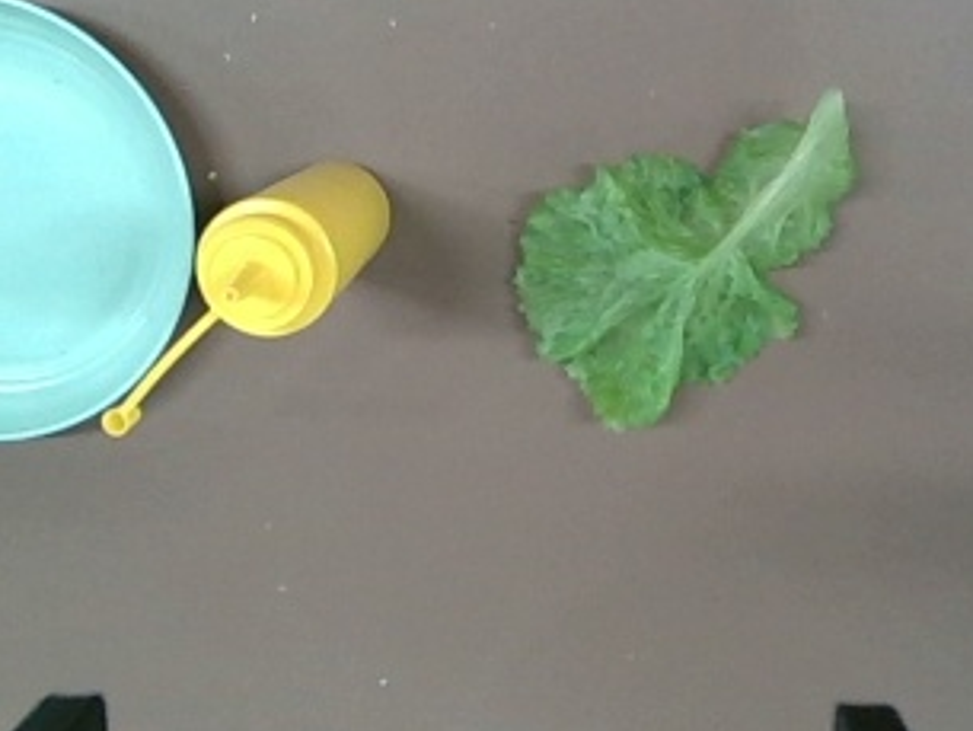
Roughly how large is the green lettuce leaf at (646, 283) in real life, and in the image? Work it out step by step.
Actual size ≈ 15.8 cm
Edge pixels: (534, 344), (855, 173)
Size in the image = √((855 − 534)² + (344 − 173)²) = 364 px
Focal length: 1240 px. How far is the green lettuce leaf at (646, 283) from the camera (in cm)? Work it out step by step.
Distance from the camera = focal length × actual size / size in the image = 1240 × 15.8 / 364 = 53.8 cm
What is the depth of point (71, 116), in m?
0.541
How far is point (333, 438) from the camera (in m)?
0.575
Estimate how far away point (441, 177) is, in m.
0.549
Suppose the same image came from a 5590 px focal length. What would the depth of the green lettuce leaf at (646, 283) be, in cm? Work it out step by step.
Distance from the camera = focal length × actual size / size in the image = 5590 × 15.8 / 364 = 242.6 cm
